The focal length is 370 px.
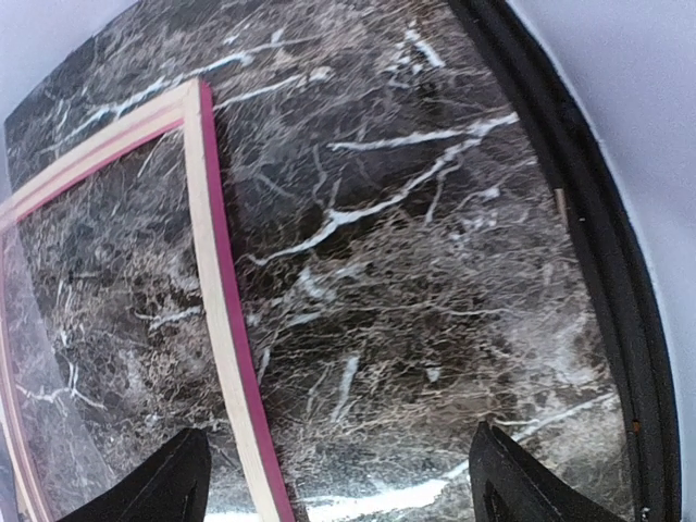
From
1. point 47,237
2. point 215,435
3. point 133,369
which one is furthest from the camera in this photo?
point 47,237

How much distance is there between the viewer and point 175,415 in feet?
0.75

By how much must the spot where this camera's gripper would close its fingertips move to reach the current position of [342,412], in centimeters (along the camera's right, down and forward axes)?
(0.2, 3.5, 11.0)

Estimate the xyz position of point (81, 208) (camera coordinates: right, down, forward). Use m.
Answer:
(-0.226, -0.047, 0.273)

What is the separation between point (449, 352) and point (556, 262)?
0.259 ft

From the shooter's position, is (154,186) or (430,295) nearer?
(430,295)

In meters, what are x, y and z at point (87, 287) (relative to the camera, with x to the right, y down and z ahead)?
(-0.207, 0.021, 0.261)

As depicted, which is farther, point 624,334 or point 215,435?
point 215,435

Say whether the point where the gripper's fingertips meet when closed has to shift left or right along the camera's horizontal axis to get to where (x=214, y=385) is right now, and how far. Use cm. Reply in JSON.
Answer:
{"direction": "left", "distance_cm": 8.0}

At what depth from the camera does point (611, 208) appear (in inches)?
7.16

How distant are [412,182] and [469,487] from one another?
0.18 metres

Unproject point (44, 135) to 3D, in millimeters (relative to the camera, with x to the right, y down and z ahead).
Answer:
(-324, -139, 306)

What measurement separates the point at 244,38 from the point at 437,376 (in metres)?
0.28

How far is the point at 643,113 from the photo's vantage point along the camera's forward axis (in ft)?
0.50

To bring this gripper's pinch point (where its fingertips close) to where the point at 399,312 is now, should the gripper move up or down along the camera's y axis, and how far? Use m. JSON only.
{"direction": "up", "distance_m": 0.024}

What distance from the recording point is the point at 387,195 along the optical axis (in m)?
0.21

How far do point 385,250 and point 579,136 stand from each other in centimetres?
14.7

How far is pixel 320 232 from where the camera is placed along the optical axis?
0.716ft

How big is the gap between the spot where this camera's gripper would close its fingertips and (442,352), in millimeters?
116

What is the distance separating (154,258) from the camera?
245mm

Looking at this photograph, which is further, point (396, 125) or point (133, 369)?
point (133, 369)

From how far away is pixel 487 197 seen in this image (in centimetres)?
19.7

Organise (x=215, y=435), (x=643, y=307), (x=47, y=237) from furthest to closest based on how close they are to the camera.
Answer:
(x=47, y=237), (x=215, y=435), (x=643, y=307)

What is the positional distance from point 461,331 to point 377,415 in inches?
2.64

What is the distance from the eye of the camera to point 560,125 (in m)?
0.20

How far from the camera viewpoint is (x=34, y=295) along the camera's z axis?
282 millimetres

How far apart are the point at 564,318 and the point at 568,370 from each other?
3.0cm
